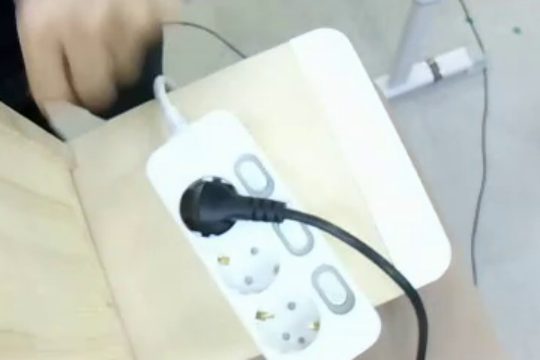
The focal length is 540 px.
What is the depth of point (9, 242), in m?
0.249
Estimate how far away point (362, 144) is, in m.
0.368
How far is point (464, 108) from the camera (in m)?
1.371
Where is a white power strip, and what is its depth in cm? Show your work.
Location: (282, 278)
Edge pixels: (214, 281), (298, 222)
Size in the image = √((298 − 214)² + (281 − 222)²) = 103 px
Actual size ≈ 6.1 cm
Depth = focal length × actual size / size in the image = 540 × 6.1 / 103 = 32.0 cm
